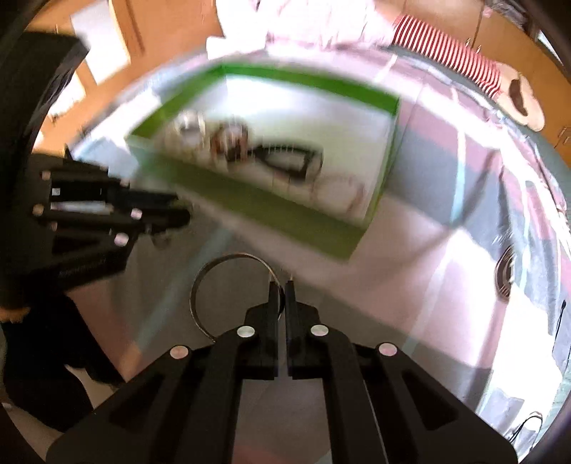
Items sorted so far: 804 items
(1) Give me the range from the camera to the box @ [285, 221]. Answer in a sentence.
Solution: It's 186 mm away.
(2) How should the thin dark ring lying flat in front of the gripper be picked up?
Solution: Pinch it gently by its thin rim and lift slowly, so it doesn't bend or slip.
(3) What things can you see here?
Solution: A green box with bands or loops inside, a dark ring, pastel striped bedding, a striped item and black gripper parts.
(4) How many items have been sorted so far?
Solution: 804 items
(5) Under 100 mm from the camera, the point at [279, 248]?
Solution: Nope
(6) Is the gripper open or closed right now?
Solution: The gripper looks closed, with its two black fingers side by side.
(7) What's the depth to the point at [183, 261]? Answer in a sentence.
Solution: It's about 198 mm away.
(8) How far off is the point at [127, 217] from whoever took this picture? Answer in a sentence.
Solution: The point at [127, 217] sits about 97 mm away.
